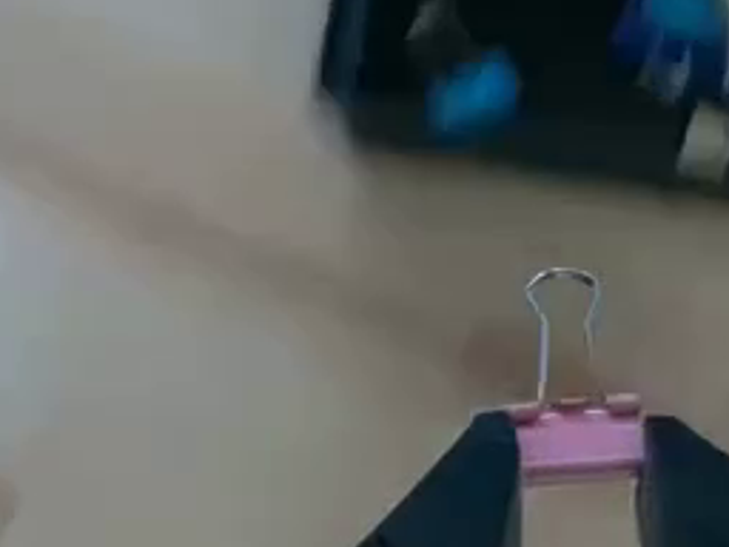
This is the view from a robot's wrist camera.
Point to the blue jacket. Not in the image
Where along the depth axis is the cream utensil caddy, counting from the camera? Not in view
